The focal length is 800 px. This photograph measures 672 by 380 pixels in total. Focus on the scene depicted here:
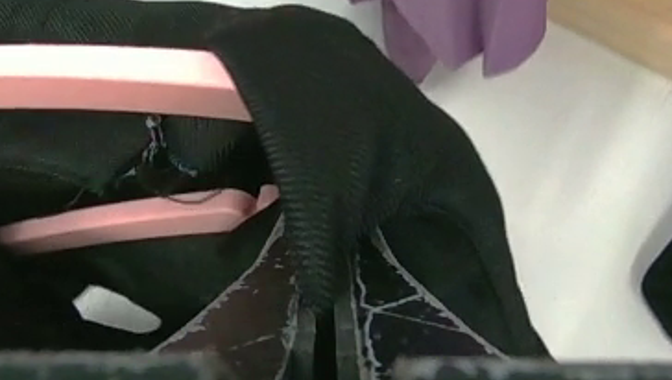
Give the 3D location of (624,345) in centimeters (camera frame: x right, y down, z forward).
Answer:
(21.4, 11.4, 60.0)

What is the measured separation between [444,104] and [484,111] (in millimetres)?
34

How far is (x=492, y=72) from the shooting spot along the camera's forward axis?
0.413 m

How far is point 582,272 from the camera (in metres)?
0.615

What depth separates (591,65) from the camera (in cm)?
66.3

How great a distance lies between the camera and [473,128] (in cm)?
64.5

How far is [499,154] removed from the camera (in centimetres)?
63.9

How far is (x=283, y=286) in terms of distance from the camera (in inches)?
3.99

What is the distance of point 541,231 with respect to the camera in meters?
0.623

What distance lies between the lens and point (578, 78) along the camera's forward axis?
660 mm

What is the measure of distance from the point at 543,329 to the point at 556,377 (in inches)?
23.29

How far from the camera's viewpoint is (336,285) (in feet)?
0.330

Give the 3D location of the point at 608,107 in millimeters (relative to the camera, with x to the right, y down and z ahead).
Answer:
(225, -68, 653)

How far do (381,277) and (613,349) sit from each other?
1.787 ft

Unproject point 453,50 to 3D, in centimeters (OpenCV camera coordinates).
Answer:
(6.1, -7.3, 41.0)
